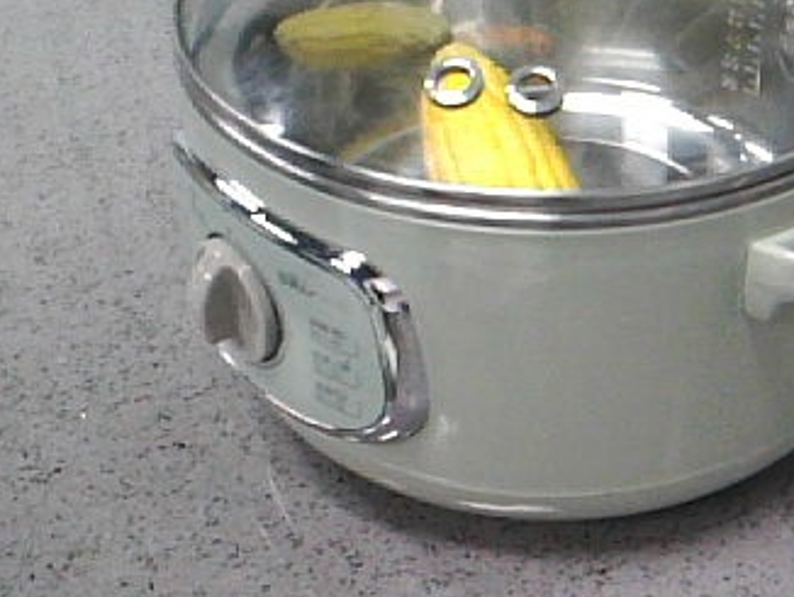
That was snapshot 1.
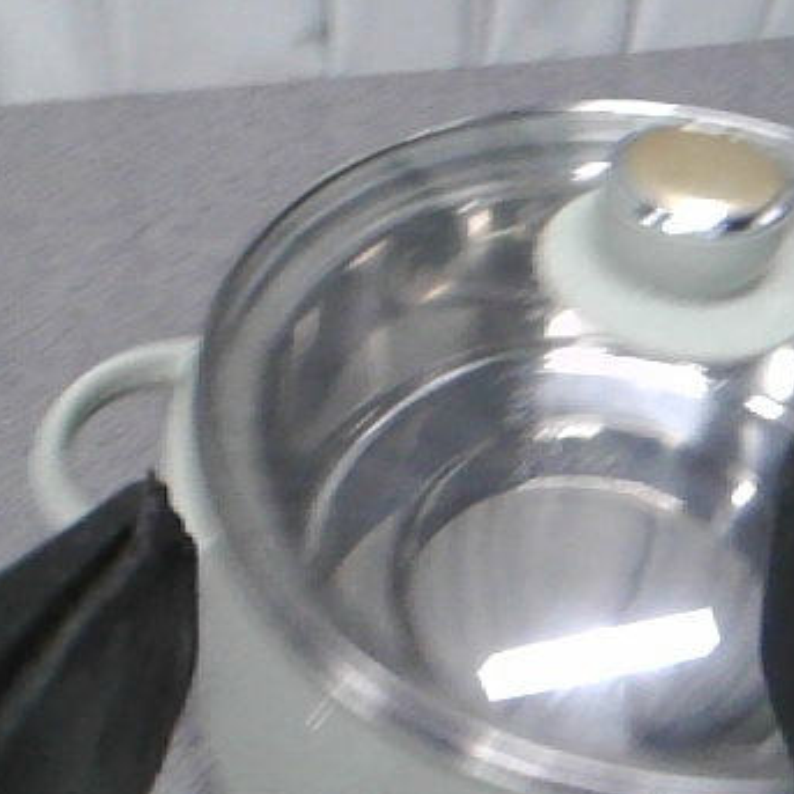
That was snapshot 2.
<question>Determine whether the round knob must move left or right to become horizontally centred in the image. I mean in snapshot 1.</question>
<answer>right</answer>
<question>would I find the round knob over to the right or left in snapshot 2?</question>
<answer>right</answer>
